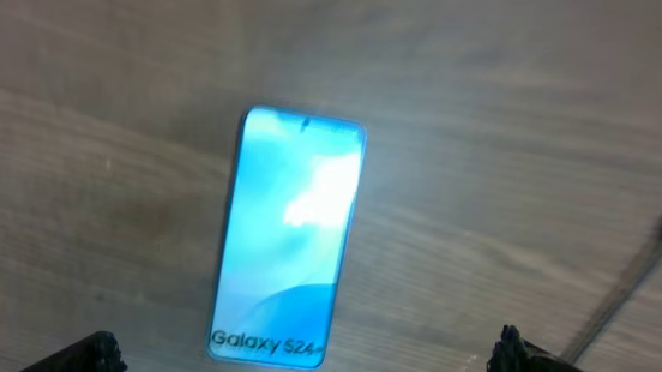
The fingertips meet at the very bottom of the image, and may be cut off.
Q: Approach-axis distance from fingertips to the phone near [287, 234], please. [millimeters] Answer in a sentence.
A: Looking down the gripper's axis, the fingertips are behind the phone near [287, 234] by 144 mm.
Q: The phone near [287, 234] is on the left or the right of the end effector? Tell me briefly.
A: The phone near [287, 234] lies to the gripper's left.
